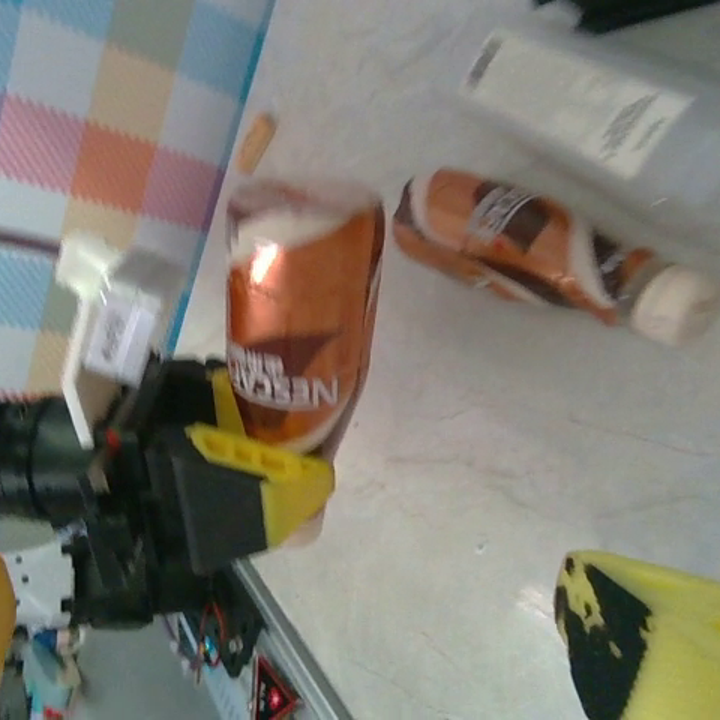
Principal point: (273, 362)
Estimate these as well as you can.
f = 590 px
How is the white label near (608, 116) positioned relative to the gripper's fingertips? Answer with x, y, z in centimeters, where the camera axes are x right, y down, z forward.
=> (14.0, -13.9, 15.5)
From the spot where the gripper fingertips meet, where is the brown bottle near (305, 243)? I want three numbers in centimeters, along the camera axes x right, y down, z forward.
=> (0.9, -7.3, 9.9)
